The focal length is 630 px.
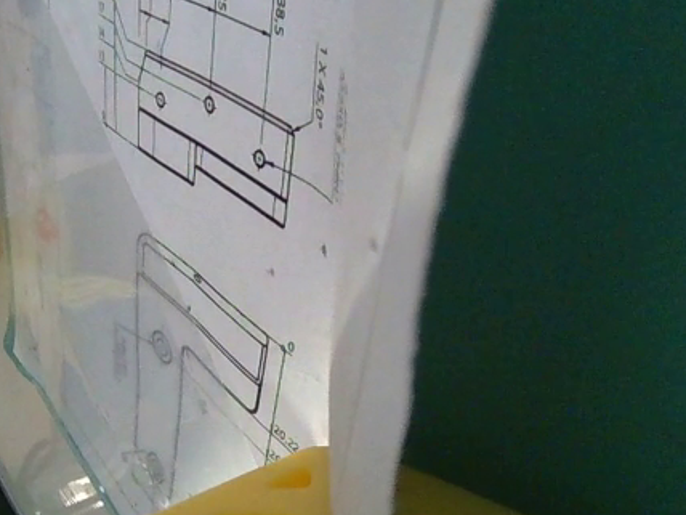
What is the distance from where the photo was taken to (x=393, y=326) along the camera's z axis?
0.294 ft

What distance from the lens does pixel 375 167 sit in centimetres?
8.5

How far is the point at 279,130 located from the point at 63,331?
14.0 cm

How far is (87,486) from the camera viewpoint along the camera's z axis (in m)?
0.228

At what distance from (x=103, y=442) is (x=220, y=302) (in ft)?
0.347

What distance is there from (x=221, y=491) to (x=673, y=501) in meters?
0.050

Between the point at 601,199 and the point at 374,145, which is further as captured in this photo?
the point at 374,145

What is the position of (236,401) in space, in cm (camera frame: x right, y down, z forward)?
(-2.2, 3.0, 12.9)

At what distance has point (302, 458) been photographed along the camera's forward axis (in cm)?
8.5

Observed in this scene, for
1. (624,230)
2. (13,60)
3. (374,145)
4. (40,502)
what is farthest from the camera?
(40,502)

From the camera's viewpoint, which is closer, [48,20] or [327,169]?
[327,169]

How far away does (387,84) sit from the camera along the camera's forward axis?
8.0 centimetres

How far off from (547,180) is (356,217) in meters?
0.030

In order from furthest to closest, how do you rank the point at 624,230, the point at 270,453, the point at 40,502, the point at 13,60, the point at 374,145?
the point at 40,502 > the point at 13,60 > the point at 270,453 > the point at 374,145 > the point at 624,230

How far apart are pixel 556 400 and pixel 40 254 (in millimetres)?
179

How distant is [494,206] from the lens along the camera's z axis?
73 mm

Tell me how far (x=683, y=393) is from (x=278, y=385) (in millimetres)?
71

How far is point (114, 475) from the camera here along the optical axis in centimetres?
20.0

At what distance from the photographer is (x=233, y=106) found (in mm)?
105

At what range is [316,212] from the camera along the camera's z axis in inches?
3.79

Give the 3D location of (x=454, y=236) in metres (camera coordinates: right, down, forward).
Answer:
(0.014, -0.003, 0.078)

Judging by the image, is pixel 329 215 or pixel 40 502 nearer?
pixel 329 215

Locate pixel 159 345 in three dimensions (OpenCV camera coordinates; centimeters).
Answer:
(-4.4, 2.1, 15.0)
